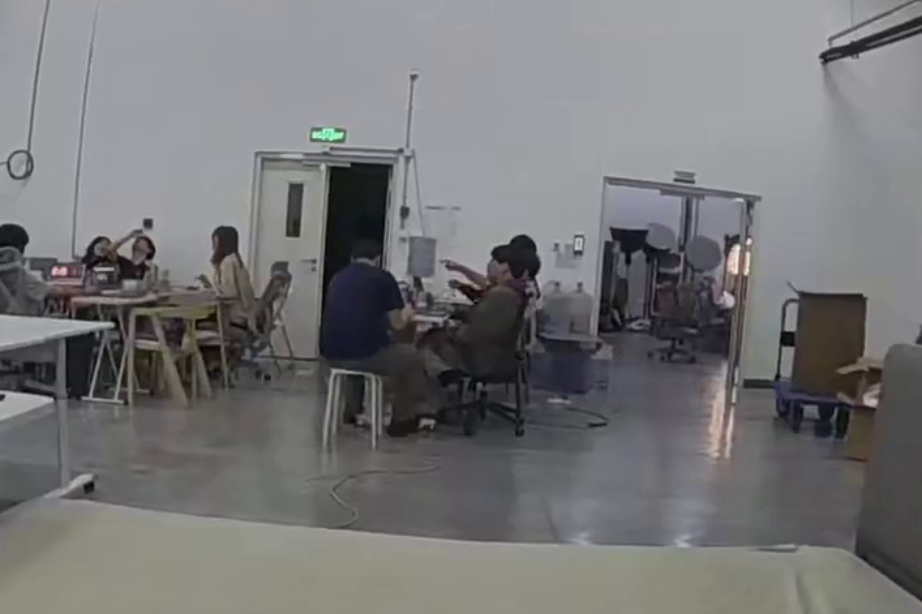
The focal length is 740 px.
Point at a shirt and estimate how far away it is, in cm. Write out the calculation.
Position in the image: (361, 300)
Endpoints: (358, 359), (367, 262)
Span in pixels = √((367 - 358)² + (359 - 262)²) = 97 px
True span ≈ 56.1 cm
Distance from the camera = focal length × true span / span in pixels = 740 × 56.1 / 97 = 428.0 cm
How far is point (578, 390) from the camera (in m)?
6.534
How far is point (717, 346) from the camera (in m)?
8.138
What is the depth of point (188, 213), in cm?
694.8
